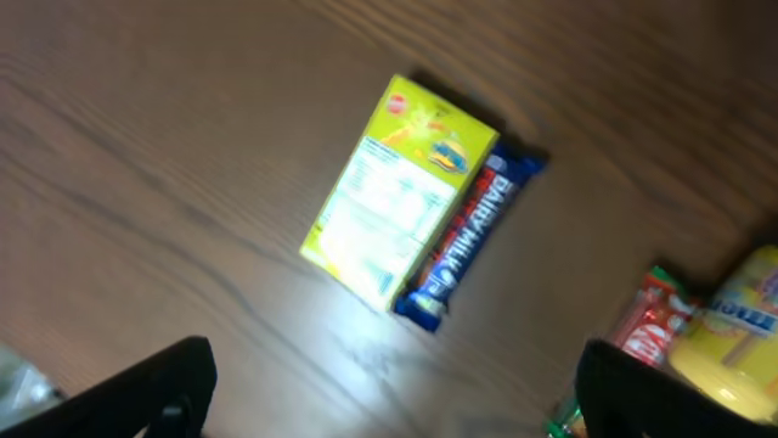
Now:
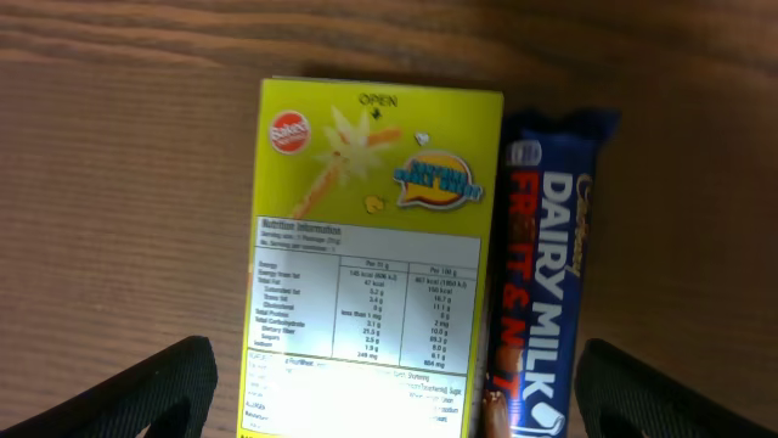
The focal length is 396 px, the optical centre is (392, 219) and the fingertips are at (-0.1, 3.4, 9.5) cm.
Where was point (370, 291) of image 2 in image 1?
[399, 190]
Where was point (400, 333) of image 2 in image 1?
[403, 213]
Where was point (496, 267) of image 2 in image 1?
[458, 206]
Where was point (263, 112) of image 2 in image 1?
[388, 89]
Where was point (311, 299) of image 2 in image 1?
[373, 181]
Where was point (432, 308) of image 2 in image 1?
[421, 209]
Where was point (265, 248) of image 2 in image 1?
[362, 150]
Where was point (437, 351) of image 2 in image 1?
[415, 228]
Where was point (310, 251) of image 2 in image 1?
[382, 160]
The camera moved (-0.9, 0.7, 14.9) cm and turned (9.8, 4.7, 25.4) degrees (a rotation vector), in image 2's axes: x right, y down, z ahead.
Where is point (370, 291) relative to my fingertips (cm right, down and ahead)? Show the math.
Same point in image 1: (399, 190)
Lens distortion: small
Corrected for the turn = (399, 190) rotated by (-9.8, -4.7, -25.4) degrees = (369, 263)
Disparity in y = 263 - 291 = -28 px
Pixels from centre = 263 - 219 = 44 px
Depth = (focal length × move down - pixels from centre × move ahead) / disparity = (396 × 0.7 - 44 × 14.9) / (-28) = (277.2 - 655.6) / (-28) = -378.4 / (-28) = 13.5 cm
Right of the camera = (x - centre x) × depth / focal length = (370 - 392) × 13.5 / 396 = -0.8 cm
Down from the camera = (y - centre y) × depth / focal length = (291 - 219) × 13.5 / 396 = 2.5 cm
Offset = (right, down, depth) - fingertips = (-0.8, 2.5, 13.5) - (-0.1, 3.4, 9.5) = (-0.7, -0.9, 4.0) cm
Between the fingers? no
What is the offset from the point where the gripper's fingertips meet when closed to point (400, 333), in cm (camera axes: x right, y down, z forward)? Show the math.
Same point in image 1: (403, 213)
Lens distortion: small
Corrected for the turn = (403, 213) rotated by (-9.8, -4.7, -25.4) degrees = (383, 282)
Disparity in y = 282 - 333 = -51 px
Pixels from centre = 282 - 219 = 63 px
Depth = (focal length × move down - pixels from centre × move ahead) / disparity = (396 × 0.7 - 63 × 14.9) / (-51) = (277.2 - 938.7) / (-51) = -661.5 / (-51) = 13.0 cm
Right of the camera = (x - centre x) × depth / focal length = (400 - 392) × 13.0 / 396 = 0.3 cm
Down from the camera = (y - centre y) × depth / focal length = (333 - 219) × 13.0 / 396 = 3.7 cm
Offset = (right, down, depth) - fingertips = (0.3, 3.7, 13.0) - (-0.1, 3.4, 9.5) = (0.4, 0.3, 3.5) cm
Between the fingers? no
